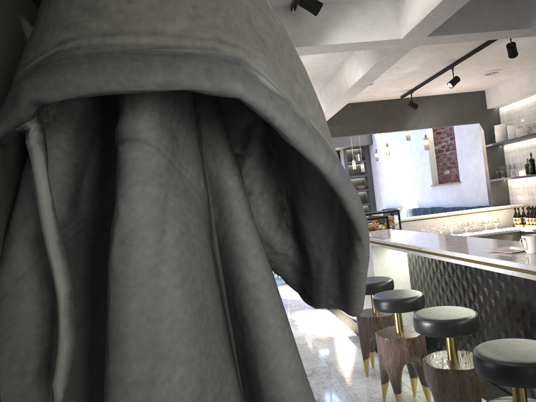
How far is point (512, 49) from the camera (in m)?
4.42
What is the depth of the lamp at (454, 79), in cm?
555.1
